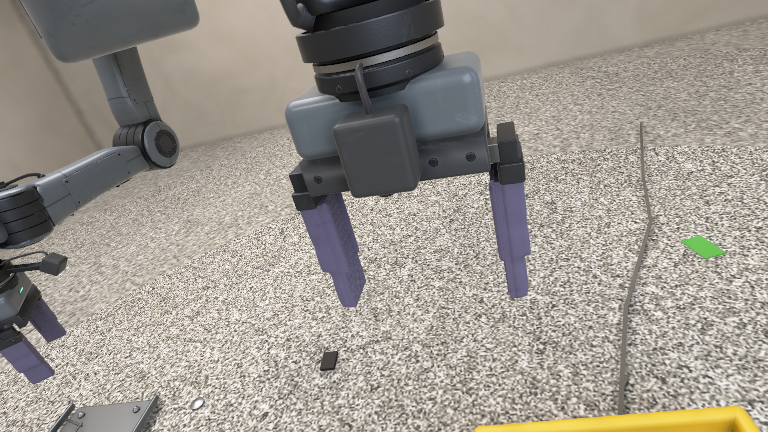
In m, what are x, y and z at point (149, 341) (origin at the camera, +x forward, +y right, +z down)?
(1.253, -0.664, 0.355)

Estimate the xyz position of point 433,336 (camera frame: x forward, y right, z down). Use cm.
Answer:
(100.2, 11.2, 27.3)

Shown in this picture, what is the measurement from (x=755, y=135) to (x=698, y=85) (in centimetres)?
55.8

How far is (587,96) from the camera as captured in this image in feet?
6.780

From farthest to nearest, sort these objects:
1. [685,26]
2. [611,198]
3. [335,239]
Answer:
[685,26] → [611,198] → [335,239]

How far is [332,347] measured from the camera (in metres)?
1.051

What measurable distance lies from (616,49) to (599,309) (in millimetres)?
2171

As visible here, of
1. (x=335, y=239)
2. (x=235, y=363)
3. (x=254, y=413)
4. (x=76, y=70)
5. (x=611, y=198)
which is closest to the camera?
(x=335, y=239)

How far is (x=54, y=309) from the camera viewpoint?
1.555 meters

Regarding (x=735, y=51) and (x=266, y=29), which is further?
(x=266, y=29)

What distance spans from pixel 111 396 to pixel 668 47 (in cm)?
291.4

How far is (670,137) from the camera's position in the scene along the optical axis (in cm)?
152.9

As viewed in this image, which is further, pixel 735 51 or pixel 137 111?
pixel 735 51

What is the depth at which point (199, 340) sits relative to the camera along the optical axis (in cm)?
120.0

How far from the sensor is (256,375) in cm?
103.3

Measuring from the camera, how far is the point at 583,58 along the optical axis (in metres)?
2.597

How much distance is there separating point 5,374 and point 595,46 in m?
3.015

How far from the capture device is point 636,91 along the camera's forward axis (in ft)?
6.464

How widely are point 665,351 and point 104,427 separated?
118.3 centimetres

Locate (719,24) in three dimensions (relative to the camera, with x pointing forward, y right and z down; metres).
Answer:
(2.453, 1.859, -1.061)

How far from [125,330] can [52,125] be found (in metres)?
2.190

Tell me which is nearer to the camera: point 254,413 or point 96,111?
point 254,413

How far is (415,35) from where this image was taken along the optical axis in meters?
0.185
